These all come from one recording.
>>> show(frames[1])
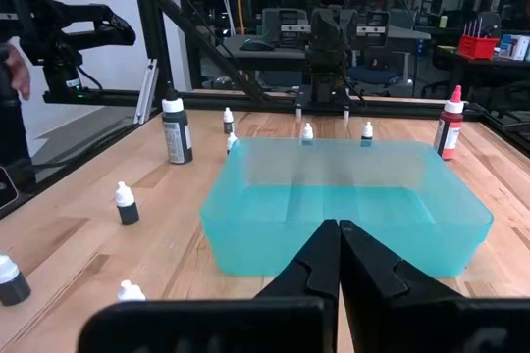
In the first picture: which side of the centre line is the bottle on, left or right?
left
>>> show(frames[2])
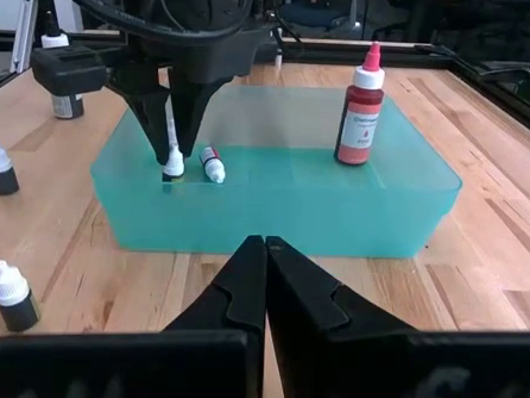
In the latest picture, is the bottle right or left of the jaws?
right
